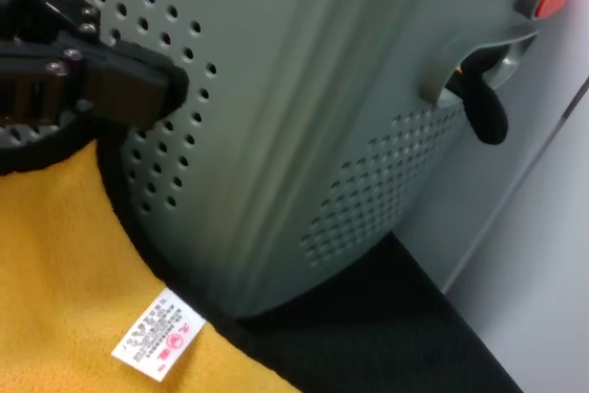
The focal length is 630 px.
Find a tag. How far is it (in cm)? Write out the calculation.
Pixel: (169, 325)
Endpoints: (137, 319), (181, 354)
Apparent span = √((181 - 137)² + (354 - 319)²) = 56 px
Physical span ≈ 2.3 cm
Depth = focal length · physical span / apparent span = 630 · 2.3 / 56 = 25.9 cm
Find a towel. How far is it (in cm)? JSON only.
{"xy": [76, 283], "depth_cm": 25.5}
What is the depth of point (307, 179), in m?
0.247
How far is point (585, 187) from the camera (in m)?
0.379
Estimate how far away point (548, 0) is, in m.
0.276
